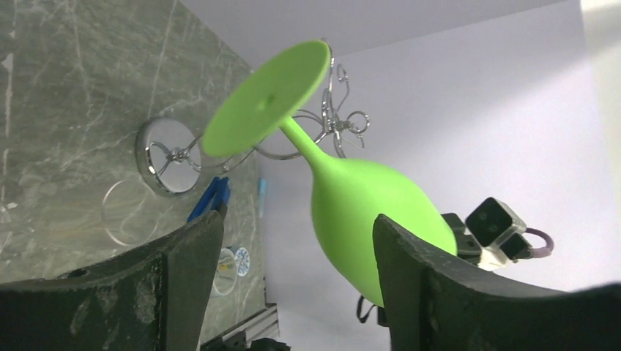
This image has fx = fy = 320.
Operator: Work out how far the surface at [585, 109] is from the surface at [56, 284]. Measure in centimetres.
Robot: approximately 101.7 centimetres
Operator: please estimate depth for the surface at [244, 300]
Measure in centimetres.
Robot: approximately 76.0 centimetres
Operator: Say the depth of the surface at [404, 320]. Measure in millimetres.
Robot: approximately 95 millimetres
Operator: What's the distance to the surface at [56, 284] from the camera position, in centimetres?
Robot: approximately 6.0 centimetres
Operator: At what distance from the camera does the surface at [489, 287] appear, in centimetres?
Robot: approximately 6.3 centimetres
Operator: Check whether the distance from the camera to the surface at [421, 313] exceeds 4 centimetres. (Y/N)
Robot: Y
